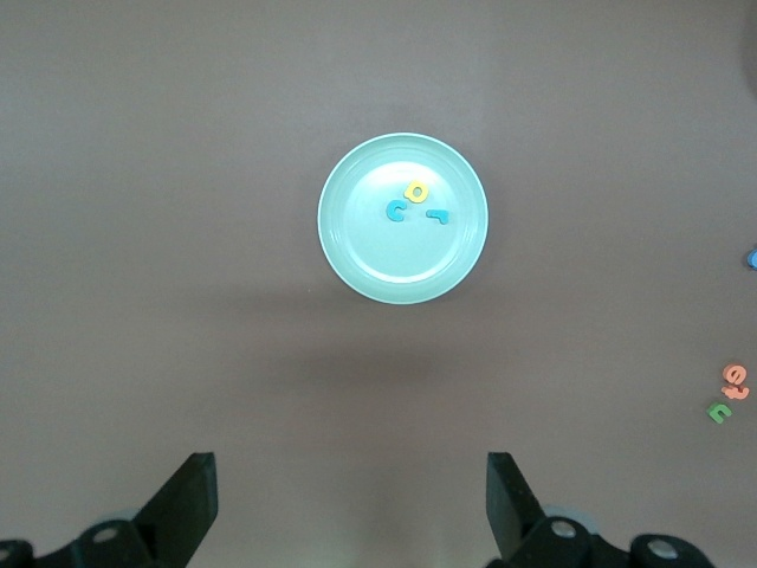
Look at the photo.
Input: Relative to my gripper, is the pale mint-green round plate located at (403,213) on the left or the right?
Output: right
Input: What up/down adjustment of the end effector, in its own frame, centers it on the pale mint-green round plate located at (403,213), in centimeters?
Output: up: 12
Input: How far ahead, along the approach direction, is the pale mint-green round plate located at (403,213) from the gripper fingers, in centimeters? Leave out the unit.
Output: 39
